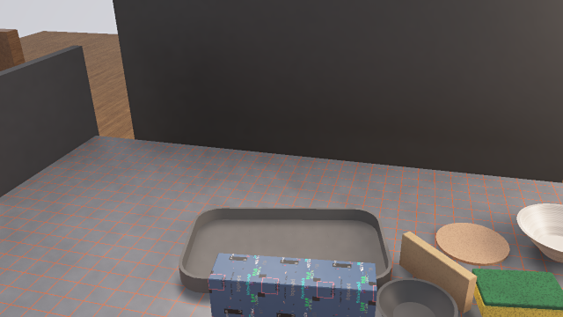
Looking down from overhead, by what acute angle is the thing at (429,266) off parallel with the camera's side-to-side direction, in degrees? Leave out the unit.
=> 59
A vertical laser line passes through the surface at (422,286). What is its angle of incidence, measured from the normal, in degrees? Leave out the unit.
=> 51
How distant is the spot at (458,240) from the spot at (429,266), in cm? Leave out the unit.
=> 11.7
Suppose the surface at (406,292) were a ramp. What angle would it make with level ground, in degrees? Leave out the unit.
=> 45
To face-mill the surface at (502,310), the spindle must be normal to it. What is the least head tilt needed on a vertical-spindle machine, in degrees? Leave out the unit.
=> 89
